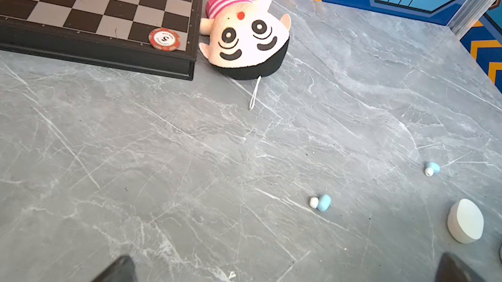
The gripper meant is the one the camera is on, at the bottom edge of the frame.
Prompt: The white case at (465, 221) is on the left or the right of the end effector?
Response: right

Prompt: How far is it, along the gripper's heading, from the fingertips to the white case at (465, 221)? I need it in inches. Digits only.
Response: 9.5

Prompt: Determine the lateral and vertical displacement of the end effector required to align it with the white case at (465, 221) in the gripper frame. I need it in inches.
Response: right by 9.8 and down by 9.7

